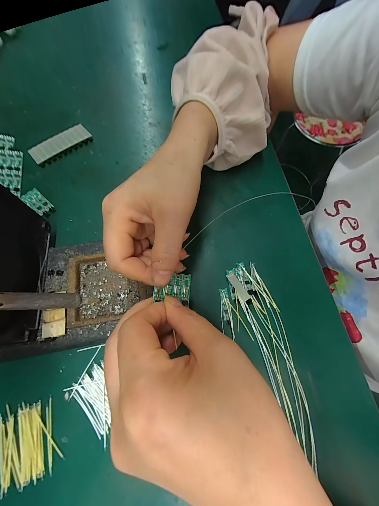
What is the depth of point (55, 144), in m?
0.27
